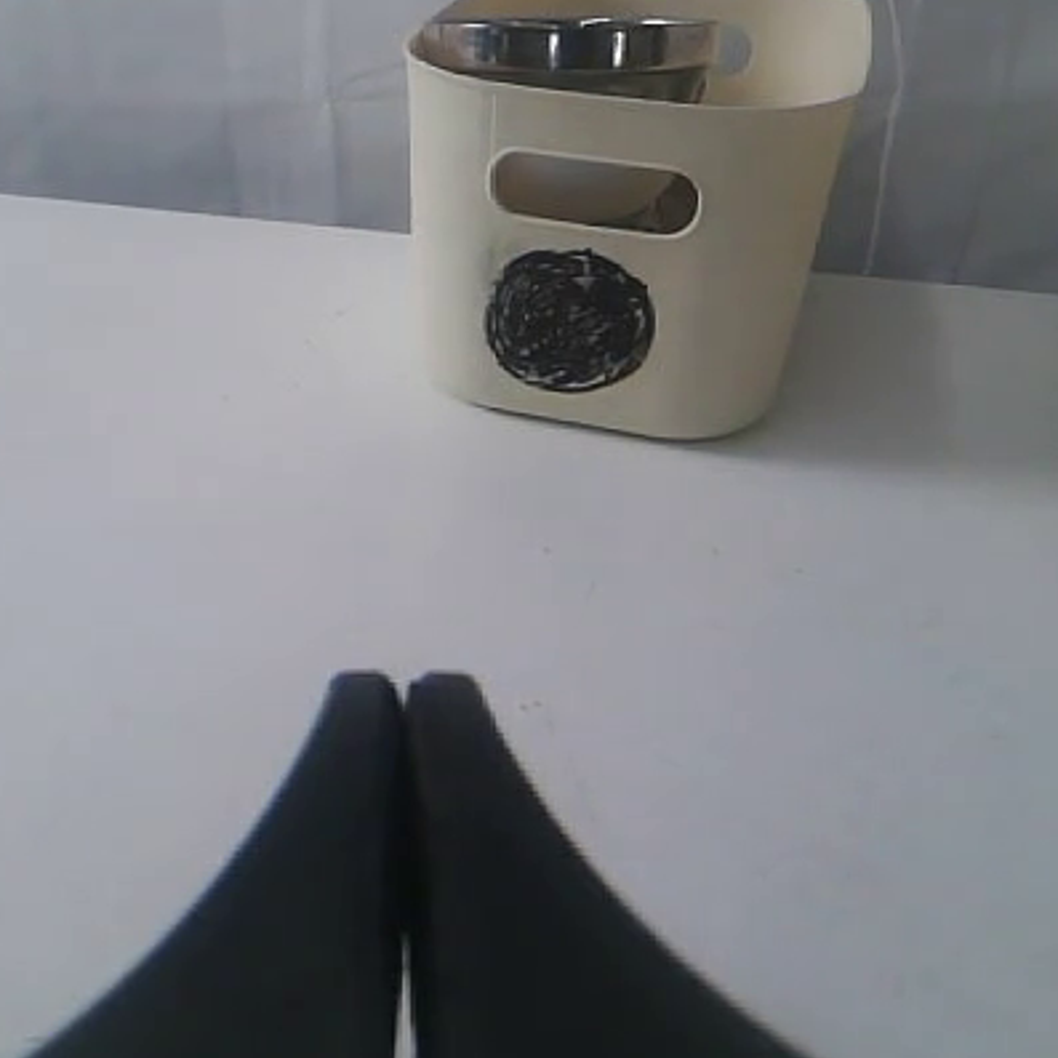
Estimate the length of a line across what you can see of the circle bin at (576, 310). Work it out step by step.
Physical span: about 17.9 cm
Edges: (411, 183), (820, 214)
Apparent span = sqrt((820 - 411)^2 + (214 - 183)^2) = 410 px
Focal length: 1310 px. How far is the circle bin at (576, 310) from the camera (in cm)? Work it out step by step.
Distance = focal length * physical span / apparent span = 1310 * 17.9 / 410 = 57.2 cm
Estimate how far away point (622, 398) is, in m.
0.584
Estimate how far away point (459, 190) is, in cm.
57.3
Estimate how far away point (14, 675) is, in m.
0.434
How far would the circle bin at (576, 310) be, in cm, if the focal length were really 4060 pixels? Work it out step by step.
Distance = focal length * physical span / apparent span = 4060 * 17.9 / 410 = 177.3 cm
